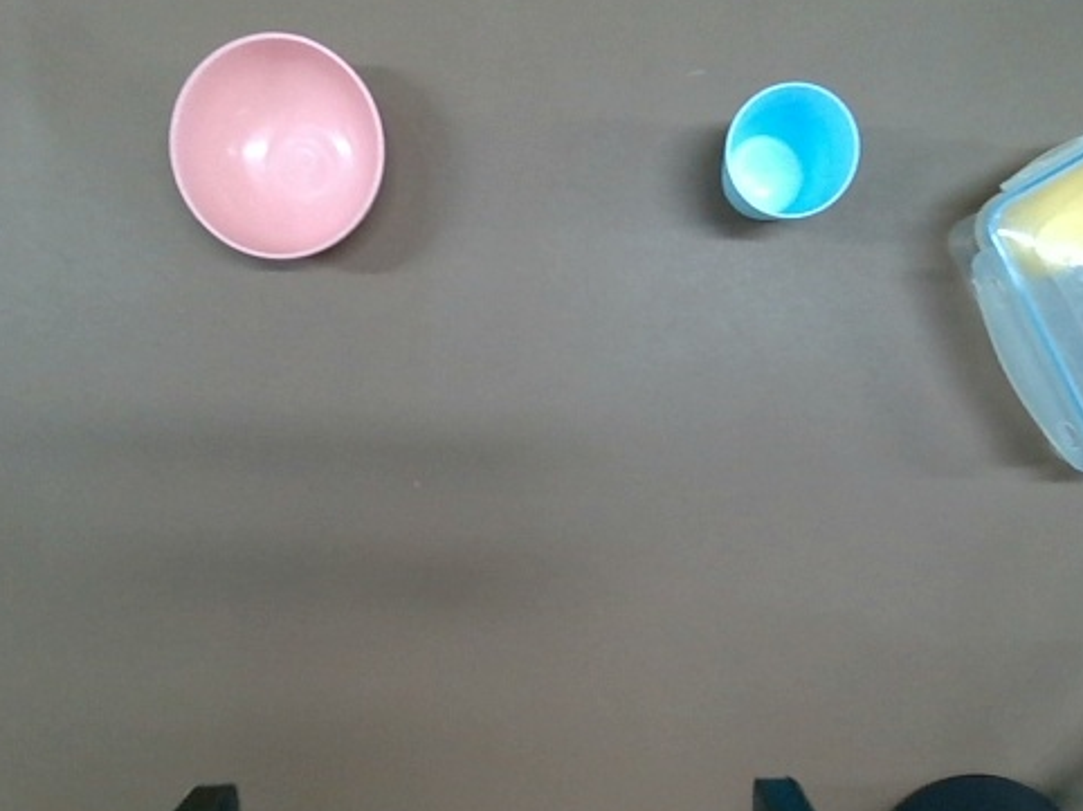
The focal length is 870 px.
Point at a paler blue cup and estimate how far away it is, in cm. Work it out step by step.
Pixel: (794, 144)
Opposite edges: (790, 81), (790, 219)
Apparent span = 219 - 81 = 138 px
Real span ~ 8.3 cm
Distance from the camera = focal length * real span / apparent span = 870 * 8.3 / 138 = 52.3 cm
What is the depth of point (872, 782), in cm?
64.1
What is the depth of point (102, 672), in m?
0.645
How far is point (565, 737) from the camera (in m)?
0.642
